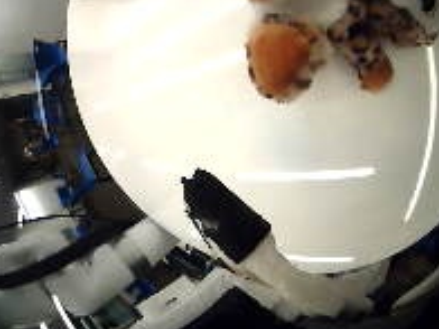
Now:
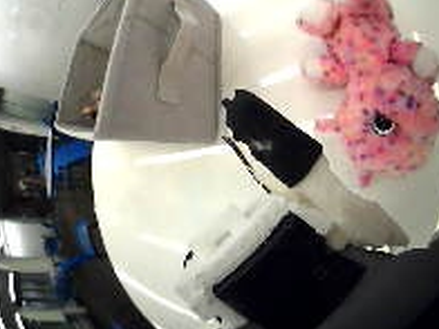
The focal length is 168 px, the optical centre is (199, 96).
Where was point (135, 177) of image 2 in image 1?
[95, 10]
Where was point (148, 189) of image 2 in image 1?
[104, 6]
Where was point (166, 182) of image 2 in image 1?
out of view
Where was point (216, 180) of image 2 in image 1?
out of view
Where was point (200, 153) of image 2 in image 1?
out of view
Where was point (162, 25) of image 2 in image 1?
out of view
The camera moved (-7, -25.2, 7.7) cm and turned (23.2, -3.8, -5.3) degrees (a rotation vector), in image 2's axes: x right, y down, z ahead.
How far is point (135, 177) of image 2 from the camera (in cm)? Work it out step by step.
Same point in image 1: (95, 10)
Lens distortion: too large to triangulate
Estimated depth ≈ 33.0 cm
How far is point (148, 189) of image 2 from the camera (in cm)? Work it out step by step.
Same point in image 1: (104, 6)
Lens distortion: too large to triangulate
Estimated depth ≈ 29.5 cm
